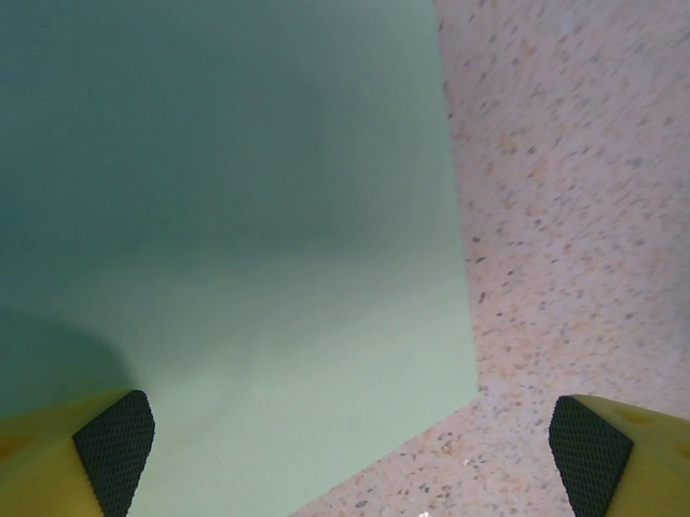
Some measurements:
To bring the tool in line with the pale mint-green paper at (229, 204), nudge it left.
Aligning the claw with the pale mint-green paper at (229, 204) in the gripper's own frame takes 3 cm left and 4 cm up.
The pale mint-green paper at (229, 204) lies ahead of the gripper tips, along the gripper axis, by 3 cm.
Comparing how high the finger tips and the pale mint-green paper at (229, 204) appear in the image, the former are lower.
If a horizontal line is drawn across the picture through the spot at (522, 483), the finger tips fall above it.
